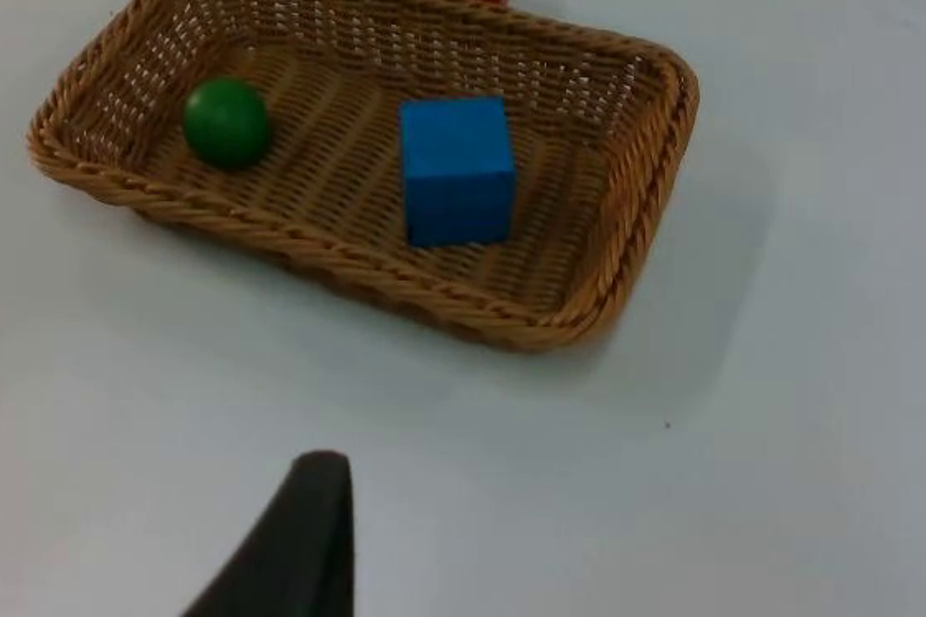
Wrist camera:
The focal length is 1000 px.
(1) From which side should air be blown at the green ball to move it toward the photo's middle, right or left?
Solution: Left
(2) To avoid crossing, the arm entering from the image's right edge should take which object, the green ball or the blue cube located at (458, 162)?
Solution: The blue cube
